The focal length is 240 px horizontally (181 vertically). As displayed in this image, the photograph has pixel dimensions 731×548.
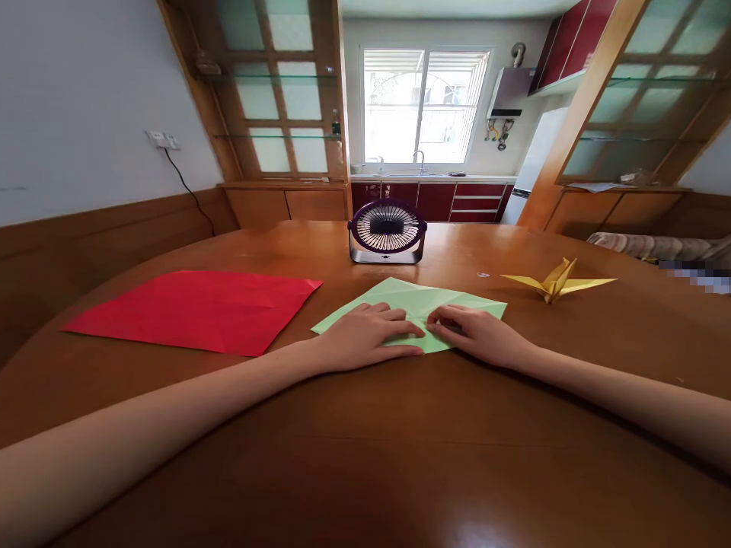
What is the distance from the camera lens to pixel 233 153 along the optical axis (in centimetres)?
176.1

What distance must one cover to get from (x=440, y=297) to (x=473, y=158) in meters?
3.623

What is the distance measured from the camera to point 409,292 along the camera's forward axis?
411mm

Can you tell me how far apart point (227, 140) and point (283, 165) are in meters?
0.370

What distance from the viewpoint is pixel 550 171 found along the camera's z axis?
5.443 feet

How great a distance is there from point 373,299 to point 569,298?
1.090ft

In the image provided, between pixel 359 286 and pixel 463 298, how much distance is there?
0.183m

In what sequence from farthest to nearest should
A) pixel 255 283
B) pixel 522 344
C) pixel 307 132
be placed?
pixel 307 132, pixel 255 283, pixel 522 344

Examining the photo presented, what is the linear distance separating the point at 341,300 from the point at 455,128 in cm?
442.2

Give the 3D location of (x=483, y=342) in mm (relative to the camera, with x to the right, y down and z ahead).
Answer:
(129, 99, 257)

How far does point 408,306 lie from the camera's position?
0.375 meters

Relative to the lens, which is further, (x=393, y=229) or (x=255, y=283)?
(x=393, y=229)

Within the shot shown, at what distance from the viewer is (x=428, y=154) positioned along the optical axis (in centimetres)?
312.9

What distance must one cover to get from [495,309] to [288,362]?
29.9cm

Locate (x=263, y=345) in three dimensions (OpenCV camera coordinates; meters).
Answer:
(-0.127, 0.119, 0.310)

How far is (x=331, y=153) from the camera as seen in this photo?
175.4 cm

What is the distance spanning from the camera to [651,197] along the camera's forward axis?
160.8cm

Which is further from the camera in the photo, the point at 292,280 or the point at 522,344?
the point at 292,280

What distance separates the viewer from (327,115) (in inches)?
60.55

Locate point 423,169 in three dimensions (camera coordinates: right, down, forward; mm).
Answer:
(736, -1756, 3055)

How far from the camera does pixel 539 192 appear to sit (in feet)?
5.849

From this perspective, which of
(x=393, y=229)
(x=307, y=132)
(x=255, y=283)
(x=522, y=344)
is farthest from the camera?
(x=307, y=132)

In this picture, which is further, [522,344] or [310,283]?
[310,283]
